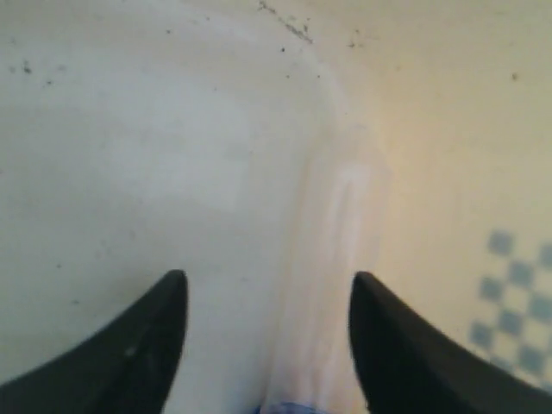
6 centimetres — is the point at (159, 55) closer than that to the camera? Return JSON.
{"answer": false}
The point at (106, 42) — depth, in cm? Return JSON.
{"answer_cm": 11.8}
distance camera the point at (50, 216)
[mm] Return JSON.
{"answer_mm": 117}
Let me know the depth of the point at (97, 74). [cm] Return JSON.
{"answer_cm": 11.8}
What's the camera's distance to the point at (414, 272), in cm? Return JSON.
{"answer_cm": 13.9}
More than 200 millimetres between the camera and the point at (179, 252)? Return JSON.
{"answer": false}
